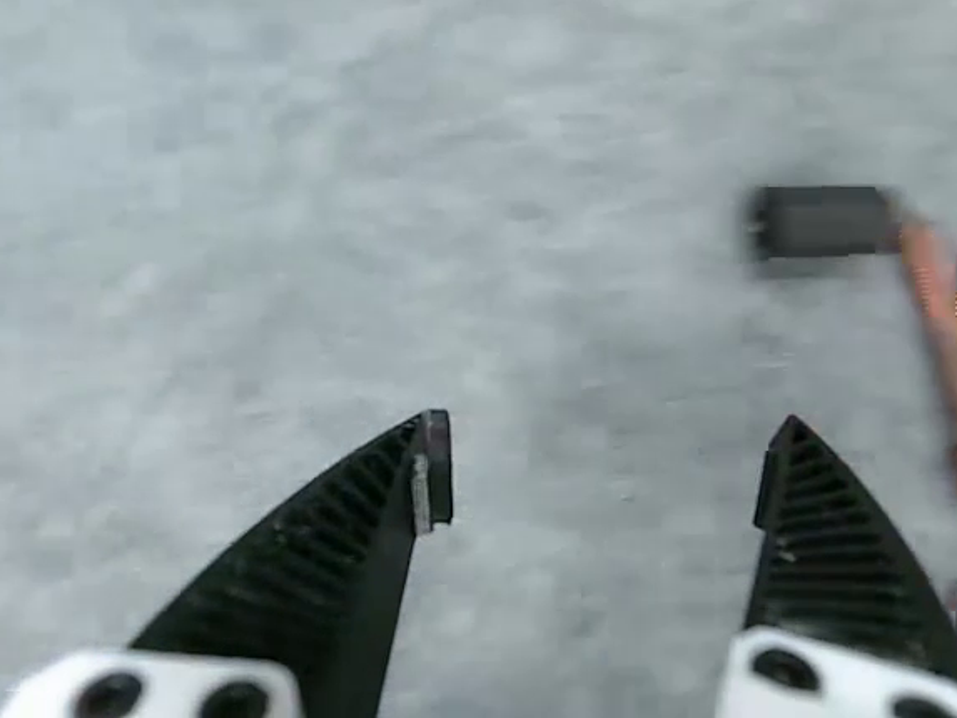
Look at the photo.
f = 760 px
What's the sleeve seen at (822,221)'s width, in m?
Looks like 0.018 metres.
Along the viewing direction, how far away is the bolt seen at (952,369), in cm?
The bolt seen at (952,369) sits about 20.8 centimetres away.
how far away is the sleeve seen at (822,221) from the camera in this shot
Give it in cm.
It's about 18.7 centimetres away.
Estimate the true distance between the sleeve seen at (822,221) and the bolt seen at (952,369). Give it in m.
It comes to 0.063 metres.
